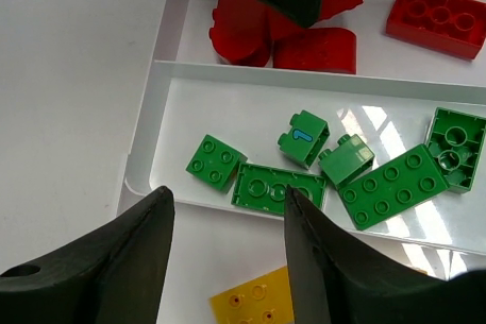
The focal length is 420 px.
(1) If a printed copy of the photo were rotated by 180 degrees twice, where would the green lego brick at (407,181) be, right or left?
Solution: right
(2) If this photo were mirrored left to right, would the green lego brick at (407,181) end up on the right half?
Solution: no
